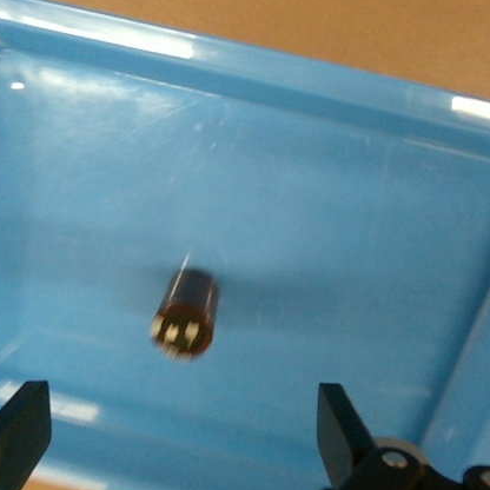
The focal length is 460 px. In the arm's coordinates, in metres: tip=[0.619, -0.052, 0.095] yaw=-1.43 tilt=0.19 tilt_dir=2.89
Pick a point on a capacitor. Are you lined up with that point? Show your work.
Capacitor: at (184, 311)
Where the gripper would land: (198, 336)
Error right in the picture ≈ -0.006 m
Error up in the picture ≈ 0.012 m
Picture right, in the arm's axes = (cos(yaw), sin(yaw)) = (cos(-1.43), sin(-1.43)) = (0.140, -0.990)
Picture up, in the arm's axes = (-sin(yaw), cos(yaw)) = (0.990, 0.140)
Move = error right × picture right + error up × picture up = -0.006 × (0.140, -0.990) + 0.012 × (0.990, 0.140) = (0.011, 0.008) m
Goal = tip + move = (0.619, -0.052) + (0.011, 0.008) = (0.630, -0.044) m
Length of the move = √(0.011² + 0.008²) = 0.014 m
Lined up (within 0.02 m)? 0.014 < 0.02, so yes
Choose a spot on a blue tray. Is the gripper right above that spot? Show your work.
Blue tray: at (66, 183)
Where the gripper would land: (198, 336)
Error right in the picture ≈ -0.074 m
Error up in the picture ≈ 0.067 m
Picture right, in the arm's axes = (cos(yaw), sin(yaw)) = (cos(-1.43), sin(-1.43)) = (0.140, -0.990)
Picture up, in the arm's axes = (-sin(yaw), cos(yaw)) = (0.990, 0.140)
Move = error right × picture right + error up × picture up = -0.074 × (0.140, -0.990) + 0.067 × (0.990, 0.140) = (0.056, 0.083) m
Goal = tip + move = (0.619, -0.052) + (0.056, 0.083) = (0.675, 0.031) m
Length of the move = √(0.056² + 0.083²) = 0.100 m
Lined up (within 0.02 m)? 0.100 ≥ 0.02, so no
